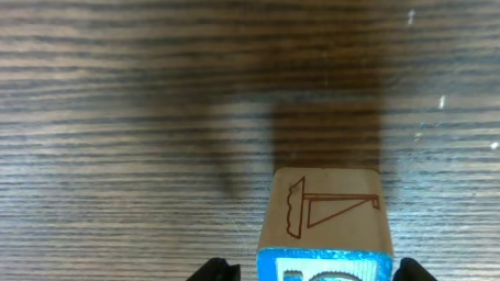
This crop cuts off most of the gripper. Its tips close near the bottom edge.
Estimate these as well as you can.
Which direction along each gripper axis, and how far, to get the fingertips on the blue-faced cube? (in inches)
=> right by 0.2 inches, then up by 0.7 inches, then back by 0.4 inches
